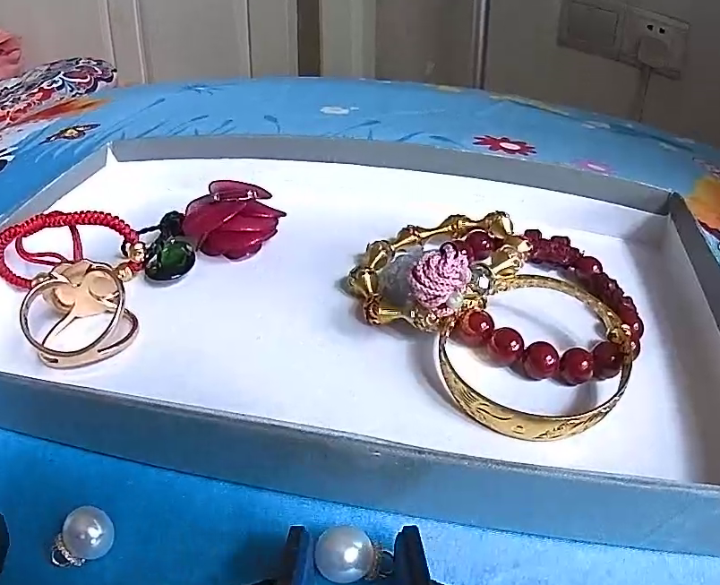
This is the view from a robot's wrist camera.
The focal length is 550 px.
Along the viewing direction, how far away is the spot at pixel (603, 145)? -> The scene depth at the spot at pixel (603, 145) is 372 mm.
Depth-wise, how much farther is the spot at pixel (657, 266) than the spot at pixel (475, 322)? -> The difference in camera distance, the spot at pixel (657, 266) minus the spot at pixel (475, 322), is 49 mm.
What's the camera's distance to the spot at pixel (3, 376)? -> The picture puts the spot at pixel (3, 376) at a depth of 130 mm.
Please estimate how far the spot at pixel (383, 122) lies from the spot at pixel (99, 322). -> The direct distance between the spot at pixel (383, 122) and the spot at pixel (99, 322) works out to 254 mm.
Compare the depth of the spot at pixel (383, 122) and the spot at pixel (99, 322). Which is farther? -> Checking the spot at pixel (383, 122) against the spot at pixel (99, 322), the farther from the camera turns out to be the spot at pixel (383, 122).
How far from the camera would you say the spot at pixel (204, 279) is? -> Along the camera's viewing axis, the spot at pixel (204, 279) is 211 mm out.
